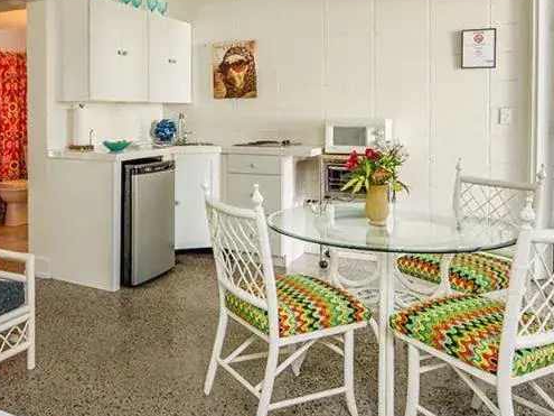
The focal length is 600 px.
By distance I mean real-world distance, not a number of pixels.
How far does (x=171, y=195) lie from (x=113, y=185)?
2.10 feet

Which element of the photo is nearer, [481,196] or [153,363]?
[153,363]

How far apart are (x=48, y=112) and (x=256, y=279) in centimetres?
251

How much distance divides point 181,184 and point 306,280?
8.33 feet

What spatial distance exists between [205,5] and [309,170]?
1.83 meters

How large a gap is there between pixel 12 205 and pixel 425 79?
4.28 metres

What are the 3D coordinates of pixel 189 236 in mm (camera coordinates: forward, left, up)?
(5050, 758, -230)

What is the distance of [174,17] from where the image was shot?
5.59 meters

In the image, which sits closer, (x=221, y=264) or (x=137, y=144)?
(x=221, y=264)

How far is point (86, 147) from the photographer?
428cm

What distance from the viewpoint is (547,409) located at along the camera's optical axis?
2.62 meters

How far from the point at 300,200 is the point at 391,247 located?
292cm

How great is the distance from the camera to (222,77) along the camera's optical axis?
5478 mm

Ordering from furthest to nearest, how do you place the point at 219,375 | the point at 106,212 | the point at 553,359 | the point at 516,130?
the point at 516,130
the point at 106,212
the point at 219,375
the point at 553,359

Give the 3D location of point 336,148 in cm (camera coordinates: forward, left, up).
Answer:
(488, -44, 48)

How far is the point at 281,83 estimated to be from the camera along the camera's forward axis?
5.31 meters

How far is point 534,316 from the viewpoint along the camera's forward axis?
7.18ft

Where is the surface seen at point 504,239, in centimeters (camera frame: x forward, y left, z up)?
(247, -84, -11)

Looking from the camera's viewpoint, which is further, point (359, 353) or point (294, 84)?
point (294, 84)

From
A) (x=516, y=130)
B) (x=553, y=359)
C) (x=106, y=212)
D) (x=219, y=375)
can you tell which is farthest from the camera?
(x=516, y=130)

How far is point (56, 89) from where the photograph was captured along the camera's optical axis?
4.16 m

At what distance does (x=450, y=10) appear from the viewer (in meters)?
4.77

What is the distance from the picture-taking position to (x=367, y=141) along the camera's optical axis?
15.9ft
